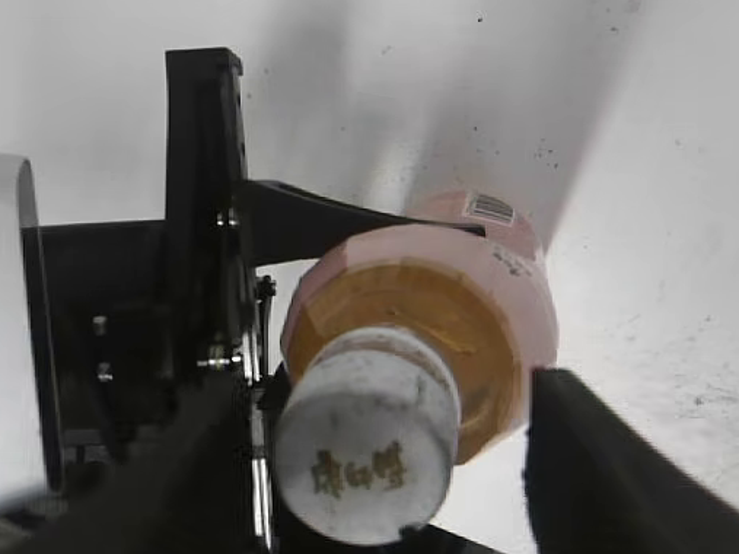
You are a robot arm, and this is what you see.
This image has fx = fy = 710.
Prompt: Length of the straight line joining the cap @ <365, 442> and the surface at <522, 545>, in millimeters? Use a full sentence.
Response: Measured in 3D, the distance from the cap @ <365, 442> to the surface at <522, 545> is 269 mm.

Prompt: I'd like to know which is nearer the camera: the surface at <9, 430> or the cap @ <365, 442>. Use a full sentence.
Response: Between the surface at <9, 430> and the cap @ <365, 442>, the lens is nearest to the cap @ <365, 442>.

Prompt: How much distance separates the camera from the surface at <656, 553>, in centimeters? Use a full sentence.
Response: From where the picture was taken, the surface at <656, 553> is about 6.9 cm away.

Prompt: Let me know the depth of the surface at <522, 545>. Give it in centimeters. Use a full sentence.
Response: Looking through the camera, the surface at <522, 545> is about 34.8 cm away.

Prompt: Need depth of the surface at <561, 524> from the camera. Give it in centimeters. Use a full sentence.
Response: The surface at <561, 524> is at a depth of 9.9 cm.

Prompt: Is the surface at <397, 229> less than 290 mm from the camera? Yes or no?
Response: yes

